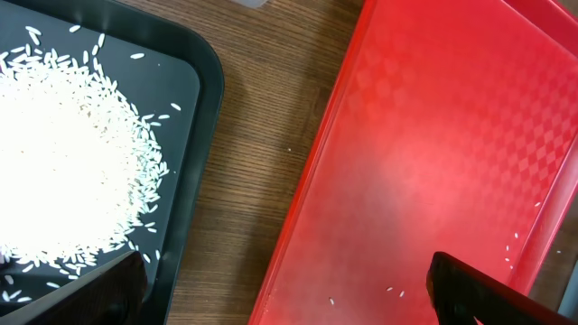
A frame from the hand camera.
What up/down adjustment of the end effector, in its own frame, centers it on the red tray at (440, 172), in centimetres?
You'd move 4.7 centimetres down.
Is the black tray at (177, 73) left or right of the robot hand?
Left, as far as I can tell.
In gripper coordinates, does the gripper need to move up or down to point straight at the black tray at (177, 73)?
Move up.
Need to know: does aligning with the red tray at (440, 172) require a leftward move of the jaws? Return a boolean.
false
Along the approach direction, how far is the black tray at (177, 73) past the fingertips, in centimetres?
10.8 centimetres.
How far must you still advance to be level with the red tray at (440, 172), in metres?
Estimated 0.155 metres.
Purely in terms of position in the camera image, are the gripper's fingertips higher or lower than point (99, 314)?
The gripper's fingertips are higher in the camera image.
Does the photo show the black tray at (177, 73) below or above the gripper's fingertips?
In the photo, the black tray at (177, 73) is above the gripper's fingertips.
